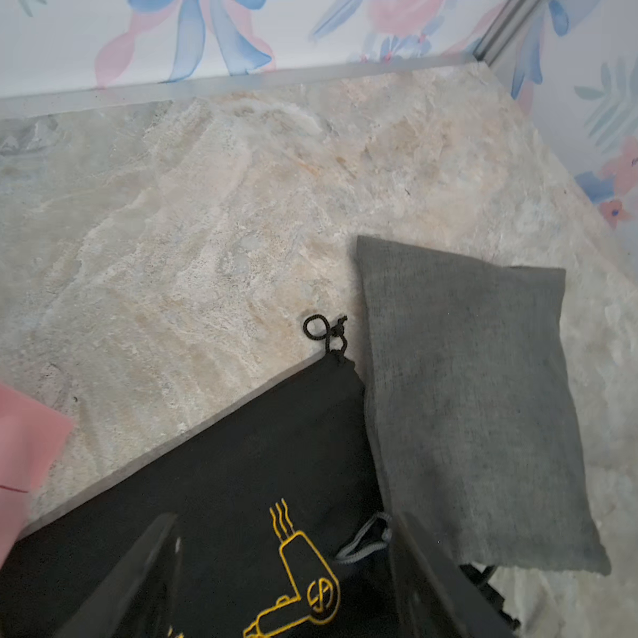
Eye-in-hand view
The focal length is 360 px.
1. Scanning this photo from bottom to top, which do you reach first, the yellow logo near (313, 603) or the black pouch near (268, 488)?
the yellow logo
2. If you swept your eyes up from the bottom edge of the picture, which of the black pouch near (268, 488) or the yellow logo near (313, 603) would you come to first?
the yellow logo
